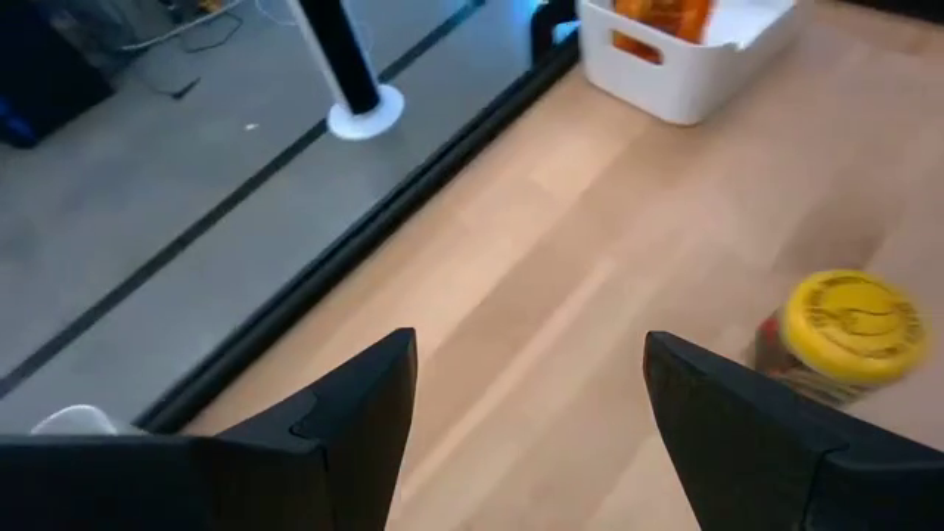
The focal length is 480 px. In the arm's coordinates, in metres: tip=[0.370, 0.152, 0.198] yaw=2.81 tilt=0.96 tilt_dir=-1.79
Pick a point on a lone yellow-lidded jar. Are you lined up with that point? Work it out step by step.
Lone yellow-lidded jar: pixel (842, 332)
Where the gripper would land, going straight down: (549, 501)
Gap right in the picture ≈ 0.125 m
Gap up in the picture ≈ 0.042 m
Picture right, in the arm's axes = (cos(yaw), sin(yaw)) = (cos(2.81), sin(2.81)) = (-0.946, 0.326)
Picture up, in the arm's axes = (-sin(yaw), cos(yaw)) = (-0.326, -0.946)
Move = gap right * picture right + gap up * picture up = 0.125 * (-0.946, 0.326) + 0.042 * (-0.326, -0.946) = (-0.132, 0.001) m
Goal = tip + move = (0.370, 0.152) + (-0.132, 0.001) = (0.238, 0.153) m
Distance to move = sqrt((-0.132)^2 + 0.001^2) = 0.132 m
Lined up (within 0.02 m)? 0.132 >= 0.02, so no
